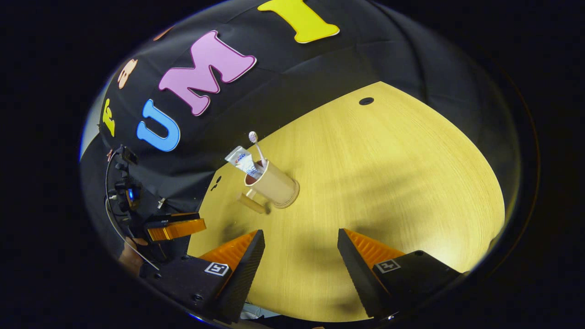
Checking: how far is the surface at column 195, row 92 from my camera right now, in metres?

About 0.426 metres

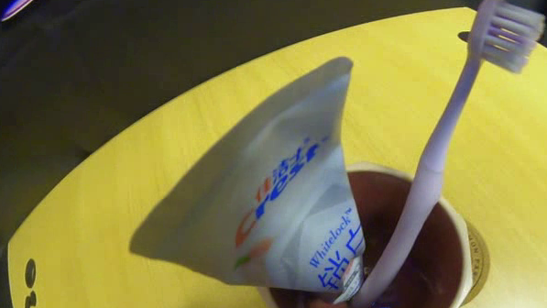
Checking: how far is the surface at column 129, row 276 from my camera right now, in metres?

About 0.281 metres

